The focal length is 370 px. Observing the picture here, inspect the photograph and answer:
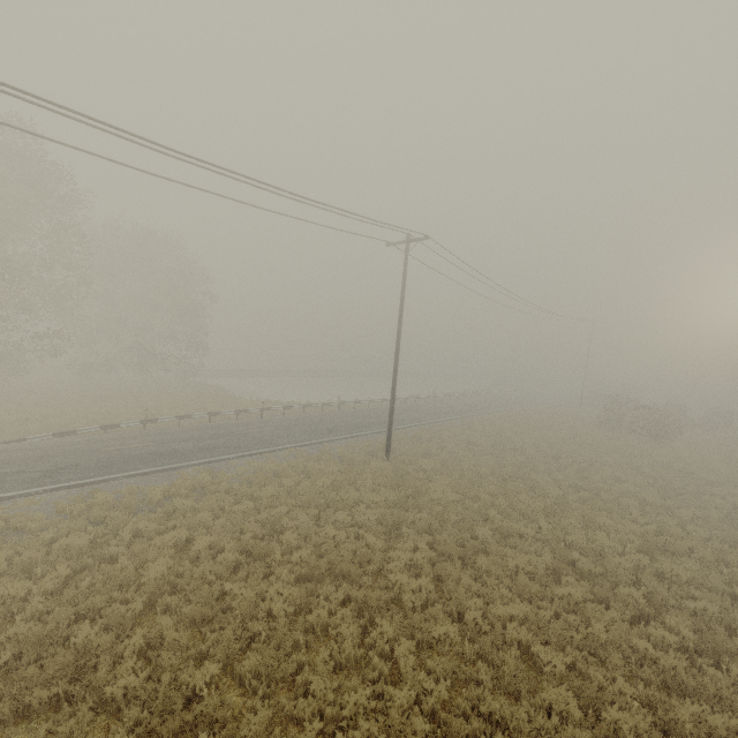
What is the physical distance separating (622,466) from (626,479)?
372 centimetres

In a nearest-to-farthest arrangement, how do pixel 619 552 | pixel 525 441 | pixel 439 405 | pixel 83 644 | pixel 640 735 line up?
pixel 640 735 → pixel 83 644 → pixel 619 552 → pixel 525 441 → pixel 439 405

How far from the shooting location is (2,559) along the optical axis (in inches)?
367

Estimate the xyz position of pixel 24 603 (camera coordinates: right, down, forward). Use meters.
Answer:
(-7.78, 5.31, 8.34)

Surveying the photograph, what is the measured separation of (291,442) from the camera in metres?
22.0

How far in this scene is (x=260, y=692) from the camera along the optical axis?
646 cm

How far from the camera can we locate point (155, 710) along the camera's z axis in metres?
5.86

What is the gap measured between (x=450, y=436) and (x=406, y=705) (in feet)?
69.2

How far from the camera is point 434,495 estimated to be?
15.2 m

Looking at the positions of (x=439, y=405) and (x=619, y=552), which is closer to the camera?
(x=619, y=552)

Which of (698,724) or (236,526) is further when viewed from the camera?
(236,526)

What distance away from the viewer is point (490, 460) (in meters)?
21.6

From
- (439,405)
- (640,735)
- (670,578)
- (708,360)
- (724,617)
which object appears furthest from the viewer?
(708,360)

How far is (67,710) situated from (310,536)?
6575mm

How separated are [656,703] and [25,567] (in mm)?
14106

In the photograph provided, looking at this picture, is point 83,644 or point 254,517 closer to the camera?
point 83,644

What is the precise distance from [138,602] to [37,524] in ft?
18.2

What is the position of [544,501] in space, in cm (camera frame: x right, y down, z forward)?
(752, 564, 1577)

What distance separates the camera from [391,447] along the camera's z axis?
22.4 meters

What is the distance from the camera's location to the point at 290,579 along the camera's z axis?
9430mm

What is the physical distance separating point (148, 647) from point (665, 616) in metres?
12.0
